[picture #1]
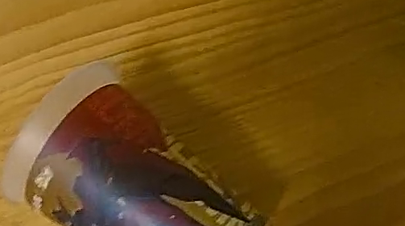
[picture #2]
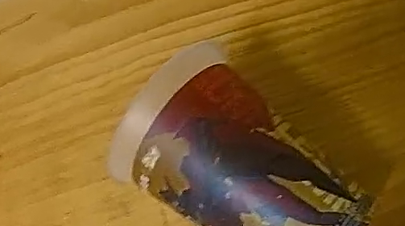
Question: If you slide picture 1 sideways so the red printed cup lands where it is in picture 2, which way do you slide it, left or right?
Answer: Right

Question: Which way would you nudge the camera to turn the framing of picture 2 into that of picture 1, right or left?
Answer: Right

